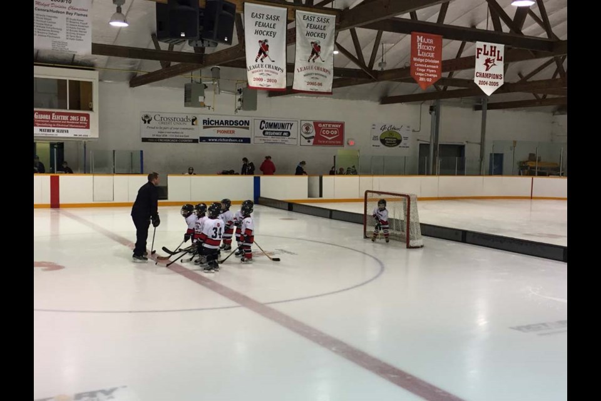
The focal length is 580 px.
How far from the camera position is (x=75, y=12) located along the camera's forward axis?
29.2ft

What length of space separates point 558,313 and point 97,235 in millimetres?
8791

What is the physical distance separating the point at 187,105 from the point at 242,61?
288 cm

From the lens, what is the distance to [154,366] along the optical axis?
4.34 meters

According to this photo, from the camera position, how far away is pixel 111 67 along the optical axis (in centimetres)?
1970

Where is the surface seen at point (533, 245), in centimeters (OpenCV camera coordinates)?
(403, 79, 999)

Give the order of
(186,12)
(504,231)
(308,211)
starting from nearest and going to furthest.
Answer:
(186,12) → (504,231) → (308,211)

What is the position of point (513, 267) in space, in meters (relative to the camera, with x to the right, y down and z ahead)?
(3.28, 1.04, 8.87)

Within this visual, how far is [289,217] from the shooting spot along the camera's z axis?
15.6m

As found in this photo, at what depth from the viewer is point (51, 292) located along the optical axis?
22.1 ft

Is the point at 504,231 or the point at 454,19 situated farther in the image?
the point at 454,19

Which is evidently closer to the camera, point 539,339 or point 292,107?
point 539,339

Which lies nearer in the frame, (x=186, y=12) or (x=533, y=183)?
(x=186, y=12)

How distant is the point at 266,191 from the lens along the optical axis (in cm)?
2017

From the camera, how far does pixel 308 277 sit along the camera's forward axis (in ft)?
26.1

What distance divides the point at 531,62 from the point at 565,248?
658 inches

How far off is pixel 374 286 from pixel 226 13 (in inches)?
198

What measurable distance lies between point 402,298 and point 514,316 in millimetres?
1267

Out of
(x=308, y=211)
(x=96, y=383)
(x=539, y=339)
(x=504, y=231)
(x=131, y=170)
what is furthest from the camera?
(x=131, y=170)

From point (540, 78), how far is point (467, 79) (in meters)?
4.13

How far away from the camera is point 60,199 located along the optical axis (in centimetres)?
1727

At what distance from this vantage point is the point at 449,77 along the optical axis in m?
21.6

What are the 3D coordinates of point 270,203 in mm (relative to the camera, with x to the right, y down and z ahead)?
(-976, 113, 18906)
